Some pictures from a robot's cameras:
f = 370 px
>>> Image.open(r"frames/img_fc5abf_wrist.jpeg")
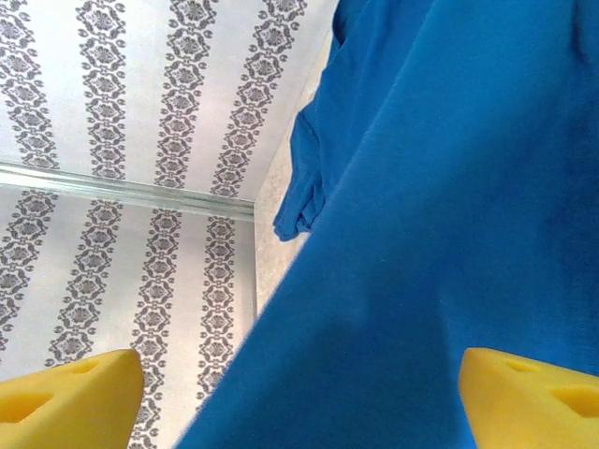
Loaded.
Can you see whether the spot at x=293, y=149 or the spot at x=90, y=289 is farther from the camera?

spot at x=90, y=289

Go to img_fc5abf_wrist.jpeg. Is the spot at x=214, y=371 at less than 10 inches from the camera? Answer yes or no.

No

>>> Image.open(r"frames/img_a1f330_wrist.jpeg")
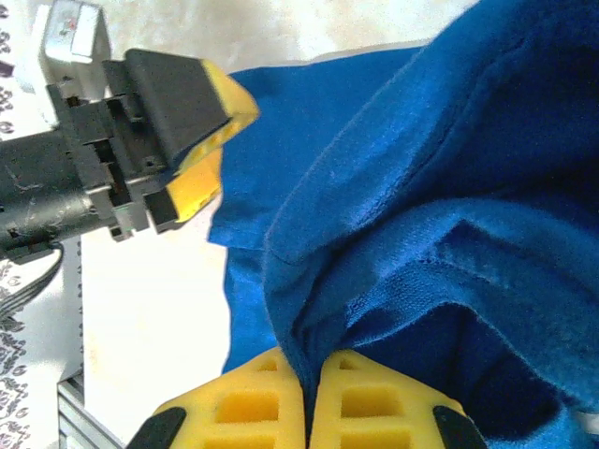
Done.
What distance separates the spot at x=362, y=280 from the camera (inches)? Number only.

3

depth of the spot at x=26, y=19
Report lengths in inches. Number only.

16

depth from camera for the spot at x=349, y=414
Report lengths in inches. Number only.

3

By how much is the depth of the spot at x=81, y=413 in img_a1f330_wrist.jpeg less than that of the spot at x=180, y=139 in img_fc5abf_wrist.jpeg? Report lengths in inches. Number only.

12

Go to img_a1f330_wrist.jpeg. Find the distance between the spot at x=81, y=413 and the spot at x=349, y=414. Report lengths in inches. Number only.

21

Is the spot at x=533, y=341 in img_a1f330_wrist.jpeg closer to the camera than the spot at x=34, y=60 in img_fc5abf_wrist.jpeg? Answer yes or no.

Yes

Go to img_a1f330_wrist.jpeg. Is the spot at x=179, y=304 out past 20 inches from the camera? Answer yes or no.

No

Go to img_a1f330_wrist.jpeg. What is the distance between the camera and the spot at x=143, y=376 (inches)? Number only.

15

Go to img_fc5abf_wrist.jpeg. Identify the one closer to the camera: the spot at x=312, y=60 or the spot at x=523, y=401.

spot at x=523, y=401

